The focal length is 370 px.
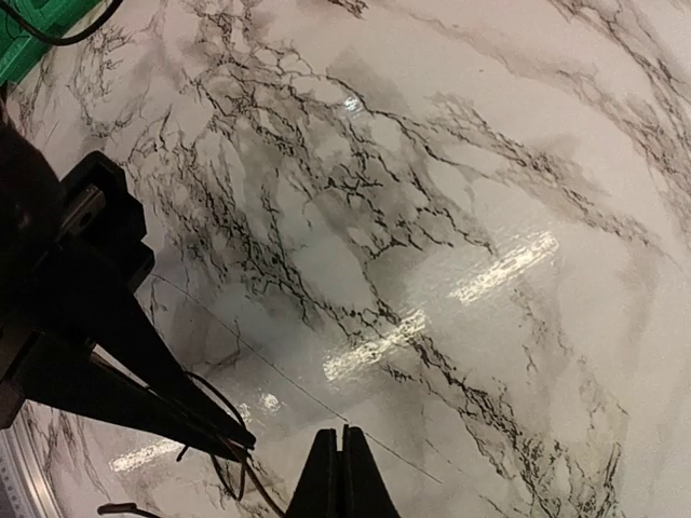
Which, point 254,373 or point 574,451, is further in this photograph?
point 254,373

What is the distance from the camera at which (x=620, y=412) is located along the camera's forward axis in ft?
0.382

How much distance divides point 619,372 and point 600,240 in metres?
0.057

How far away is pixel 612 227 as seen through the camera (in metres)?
0.131

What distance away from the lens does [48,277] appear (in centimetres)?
8.1

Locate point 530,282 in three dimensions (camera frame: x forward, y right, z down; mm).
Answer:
(139, 80, 11)

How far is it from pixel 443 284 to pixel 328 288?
4.9 centimetres

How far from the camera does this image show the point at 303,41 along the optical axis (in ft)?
0.634

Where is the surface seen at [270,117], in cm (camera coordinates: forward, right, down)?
(18.9, -3.6, -7.5)

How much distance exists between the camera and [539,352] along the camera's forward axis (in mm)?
133

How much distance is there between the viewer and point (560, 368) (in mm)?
129

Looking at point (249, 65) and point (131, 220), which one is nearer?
point (131, 220)

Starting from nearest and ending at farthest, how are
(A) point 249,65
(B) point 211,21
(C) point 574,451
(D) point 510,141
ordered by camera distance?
(C) point 574,451, (D) point 510,141, (A) point 249,65, (B) point 211,21

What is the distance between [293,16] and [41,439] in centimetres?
36.5

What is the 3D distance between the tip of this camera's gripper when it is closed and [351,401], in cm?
5.9

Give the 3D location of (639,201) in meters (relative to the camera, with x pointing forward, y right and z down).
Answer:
(0.128, 0.137, -0.025)

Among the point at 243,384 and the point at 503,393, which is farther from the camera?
the point at 243,384

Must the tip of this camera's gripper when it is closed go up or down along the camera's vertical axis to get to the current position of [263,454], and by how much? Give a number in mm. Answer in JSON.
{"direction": "down", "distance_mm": 42}

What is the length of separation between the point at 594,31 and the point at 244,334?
24.7 centimetres

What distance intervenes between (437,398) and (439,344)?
0.074 ft

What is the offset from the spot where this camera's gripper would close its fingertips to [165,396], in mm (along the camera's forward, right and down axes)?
(8, -54, -8)

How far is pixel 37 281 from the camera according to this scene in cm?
7.9

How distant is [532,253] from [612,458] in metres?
0.100

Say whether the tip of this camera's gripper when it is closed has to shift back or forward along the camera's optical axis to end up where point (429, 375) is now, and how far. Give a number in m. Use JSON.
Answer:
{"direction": "forward", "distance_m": 0.051}

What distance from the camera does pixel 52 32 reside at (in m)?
0.305

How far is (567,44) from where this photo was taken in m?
0.149

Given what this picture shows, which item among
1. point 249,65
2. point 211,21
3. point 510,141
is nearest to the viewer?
point 510,141
